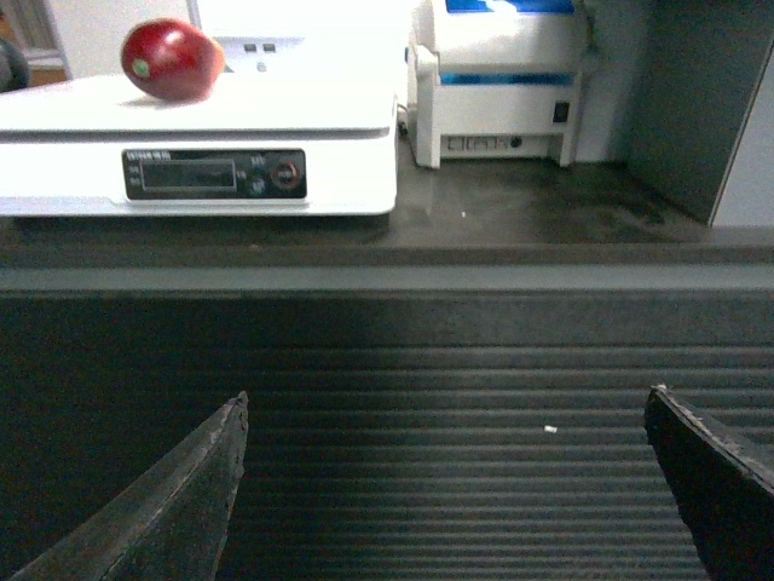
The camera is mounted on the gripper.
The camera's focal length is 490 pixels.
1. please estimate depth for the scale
About 33.6 centimetres.
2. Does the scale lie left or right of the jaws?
Left!
